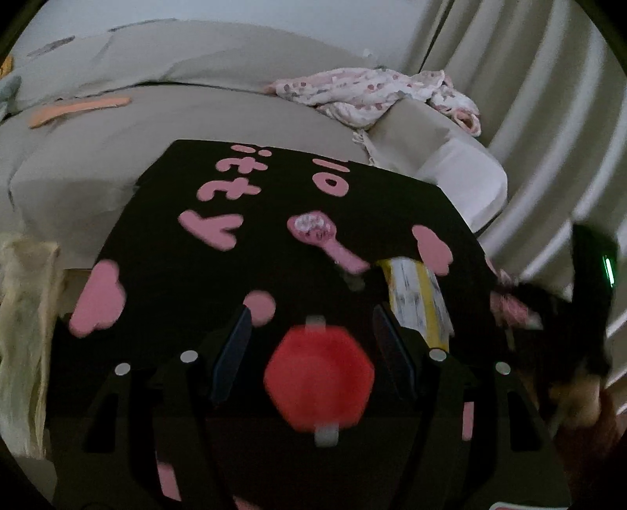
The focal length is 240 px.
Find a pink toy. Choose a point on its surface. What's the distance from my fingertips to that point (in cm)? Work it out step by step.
Where the fingertips would meet: at (310, 312), depth ≈ 13.1 cm
Pink toy: at (314, 227), depth ≈ 25.2 cm
Ahead = object depth - fingertip depth = 25.2 - 13.1 = 12.1 cm
Right of the fingertips ≈ 0.4 cm
Down from the fingertips ≈ -5.8 cm
Distance = sqrt(ahead^2 + right^2 + down^2) = sqrt(12.1^2 + 0.4^2 + (-5.8)^2) = 13.4 cm
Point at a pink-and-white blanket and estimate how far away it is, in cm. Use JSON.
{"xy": [353, 96], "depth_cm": 66.9}
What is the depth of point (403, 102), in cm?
60.0
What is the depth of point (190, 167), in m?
0.291
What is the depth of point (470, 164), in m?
0.461
